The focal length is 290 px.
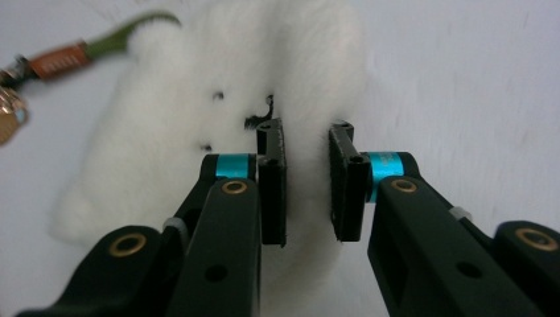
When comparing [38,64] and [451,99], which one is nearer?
[451,99]

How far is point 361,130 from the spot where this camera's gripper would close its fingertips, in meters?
0.059

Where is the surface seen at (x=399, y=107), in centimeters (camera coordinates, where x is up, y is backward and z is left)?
(2.8, -15.9, -6.7)

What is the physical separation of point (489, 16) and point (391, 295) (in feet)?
0.670

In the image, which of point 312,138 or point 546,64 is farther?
point 546,64

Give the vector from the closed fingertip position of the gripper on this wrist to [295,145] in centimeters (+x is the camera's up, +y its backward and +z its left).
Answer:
(1.1, 0.6, 0.3)

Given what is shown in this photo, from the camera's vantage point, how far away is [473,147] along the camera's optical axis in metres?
0.143

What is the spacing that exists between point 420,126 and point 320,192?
0.080 metres

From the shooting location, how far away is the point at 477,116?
0.495 feet

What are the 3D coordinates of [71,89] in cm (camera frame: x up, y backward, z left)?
(5.1, -21.2, 15.4)

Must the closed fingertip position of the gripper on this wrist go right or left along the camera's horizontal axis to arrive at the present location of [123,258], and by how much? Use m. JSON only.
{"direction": "left", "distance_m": 0.038}

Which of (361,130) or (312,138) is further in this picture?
(361,130)

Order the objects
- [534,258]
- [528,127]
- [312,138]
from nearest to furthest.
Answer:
[534,258] → [312,138] → [528,127]

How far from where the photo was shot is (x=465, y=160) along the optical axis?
14.0 cm

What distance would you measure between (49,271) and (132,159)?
0.082m

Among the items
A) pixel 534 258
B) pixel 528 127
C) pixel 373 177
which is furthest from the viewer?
pixel 528 127

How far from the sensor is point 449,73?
0.549 feet

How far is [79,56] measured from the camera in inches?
8.37

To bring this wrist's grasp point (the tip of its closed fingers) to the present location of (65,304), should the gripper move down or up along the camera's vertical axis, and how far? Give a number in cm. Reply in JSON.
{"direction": "down", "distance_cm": 1.6}

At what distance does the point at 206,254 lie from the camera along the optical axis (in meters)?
0.053

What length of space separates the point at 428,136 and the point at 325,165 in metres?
0.075

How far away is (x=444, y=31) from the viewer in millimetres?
184

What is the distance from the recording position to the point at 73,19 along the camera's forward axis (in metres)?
0.240

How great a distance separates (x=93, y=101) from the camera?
8.11 inches

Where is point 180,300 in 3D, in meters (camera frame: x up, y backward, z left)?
(-0.022, -0.044, 0.015)

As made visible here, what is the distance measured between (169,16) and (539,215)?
0.259 m

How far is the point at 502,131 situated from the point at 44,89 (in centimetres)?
30.0
